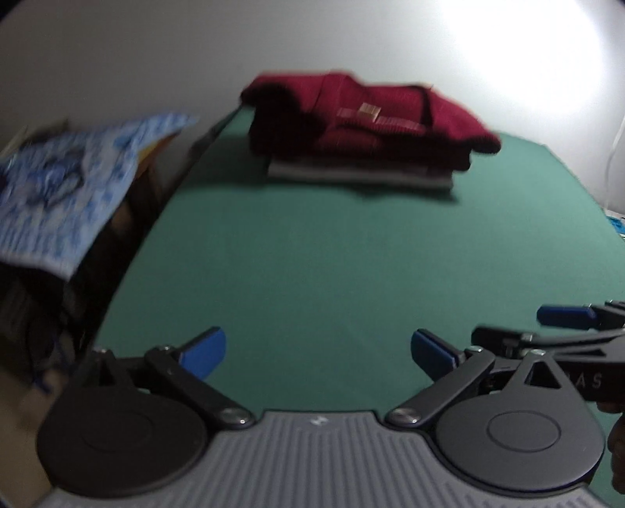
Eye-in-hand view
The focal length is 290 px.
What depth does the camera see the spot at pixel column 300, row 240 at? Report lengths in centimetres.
Around 26.4 cm.
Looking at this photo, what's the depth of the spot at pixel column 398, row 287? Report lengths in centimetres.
About 23.3 cm from the camera.
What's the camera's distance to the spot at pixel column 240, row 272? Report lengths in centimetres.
Depth: 23.4 cm.
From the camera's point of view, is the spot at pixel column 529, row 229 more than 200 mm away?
yes
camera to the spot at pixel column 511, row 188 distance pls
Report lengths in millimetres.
The camera is 374 mm from the spot at pixel column 511, row 188.
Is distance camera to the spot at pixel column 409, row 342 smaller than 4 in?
no
